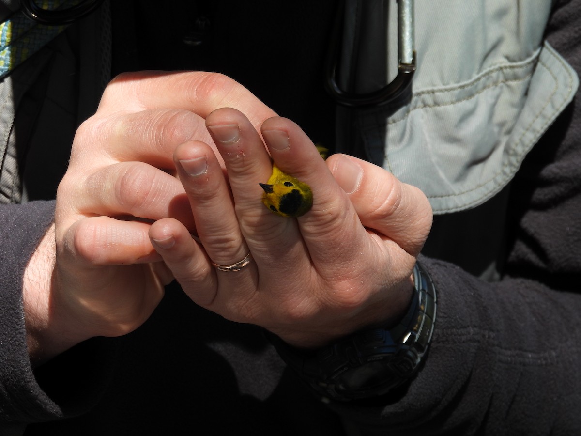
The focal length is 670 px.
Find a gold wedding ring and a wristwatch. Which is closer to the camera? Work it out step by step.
Gold wedding ring: pixel (235, 265), depth ~ 31.2 cm
Wristwatch: pixel (369, 352), depth ~ 37.0 cm
Compare the depths: 31.2 < 37.0
Answer: gold wedding ring
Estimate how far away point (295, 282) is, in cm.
31.8
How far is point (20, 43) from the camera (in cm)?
36.8
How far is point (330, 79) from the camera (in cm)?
41.1
